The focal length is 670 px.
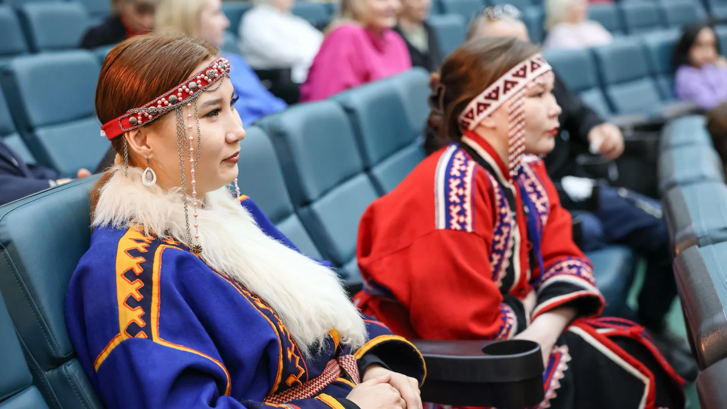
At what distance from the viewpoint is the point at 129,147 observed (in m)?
0.98

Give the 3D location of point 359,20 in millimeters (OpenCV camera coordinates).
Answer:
(-16, -825, 2994)

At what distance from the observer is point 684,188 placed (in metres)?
1.66

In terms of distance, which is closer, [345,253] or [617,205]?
[345,253]

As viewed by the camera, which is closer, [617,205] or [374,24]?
[617,205]

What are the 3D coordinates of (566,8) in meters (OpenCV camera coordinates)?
(1.52, -1.47, 4.99)

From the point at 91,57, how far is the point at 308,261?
191 cm

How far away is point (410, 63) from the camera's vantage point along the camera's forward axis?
3.37 meters

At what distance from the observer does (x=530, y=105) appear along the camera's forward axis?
1428 mm

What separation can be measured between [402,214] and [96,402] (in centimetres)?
68

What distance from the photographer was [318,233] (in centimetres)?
173

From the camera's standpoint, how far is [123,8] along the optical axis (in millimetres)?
2902

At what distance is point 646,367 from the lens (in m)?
1.39

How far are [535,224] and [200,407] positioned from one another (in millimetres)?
935

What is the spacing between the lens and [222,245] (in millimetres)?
992

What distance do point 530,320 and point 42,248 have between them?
974mm

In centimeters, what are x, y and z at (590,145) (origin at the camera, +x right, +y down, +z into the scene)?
(86, -22, 253)

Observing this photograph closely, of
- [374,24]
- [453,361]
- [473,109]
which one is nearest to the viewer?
[453,361]

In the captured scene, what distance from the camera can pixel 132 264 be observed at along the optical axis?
87 centimetres

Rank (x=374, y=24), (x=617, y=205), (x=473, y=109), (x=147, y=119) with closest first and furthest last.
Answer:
(x=147, y=119) < (x=473, y=109) < (x=617, y=205) < (x=374, y=24)

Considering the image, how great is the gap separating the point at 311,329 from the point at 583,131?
1.85 m

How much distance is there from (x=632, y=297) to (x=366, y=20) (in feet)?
5.31

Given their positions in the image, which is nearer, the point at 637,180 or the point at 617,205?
the point at 617,205
